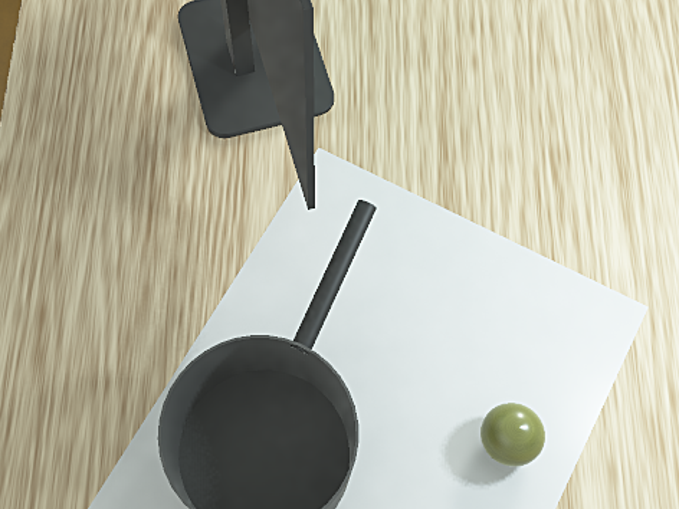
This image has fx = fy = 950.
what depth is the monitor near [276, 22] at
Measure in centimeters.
89.5 cm
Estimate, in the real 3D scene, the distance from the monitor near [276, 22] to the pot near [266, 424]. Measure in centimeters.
44.2 cm
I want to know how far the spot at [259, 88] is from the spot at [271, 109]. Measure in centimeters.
3.6 cm
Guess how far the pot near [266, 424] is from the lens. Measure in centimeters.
106.1 cm
